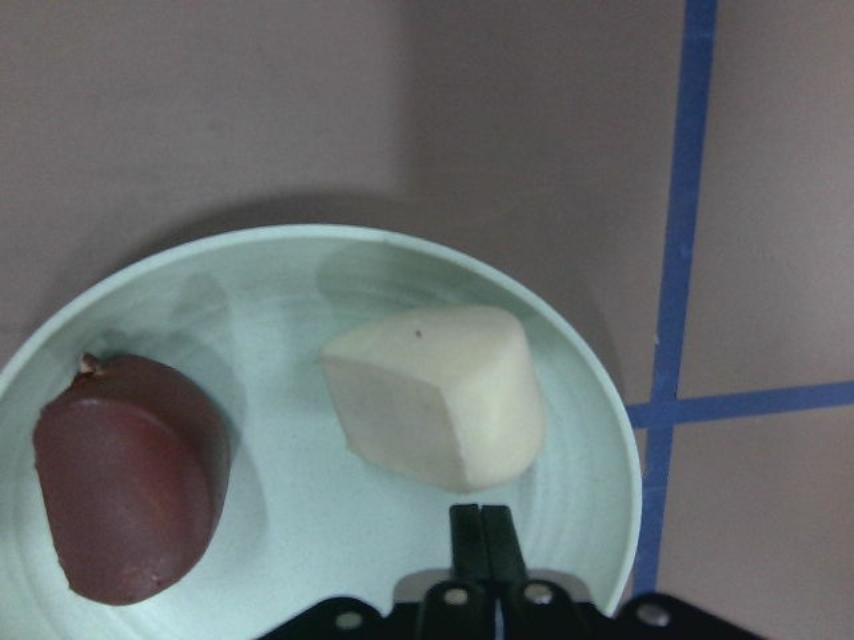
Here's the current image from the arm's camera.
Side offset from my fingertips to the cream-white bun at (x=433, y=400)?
For the fingers to line up with the cream-white bun at (x=433, y=400), the hand should shift 12 millimeters to the left.
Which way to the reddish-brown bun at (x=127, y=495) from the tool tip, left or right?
In the photo, the reddish-brown bun at (x=127, y=495) is found to the left of the gripper.
